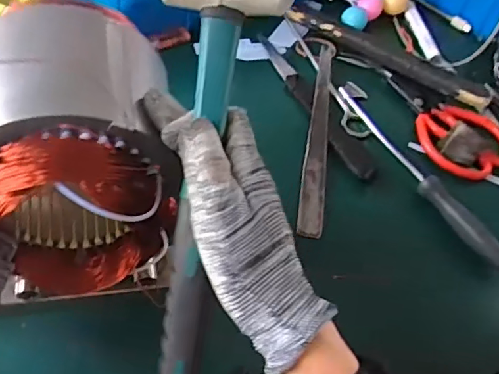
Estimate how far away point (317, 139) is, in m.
0.536
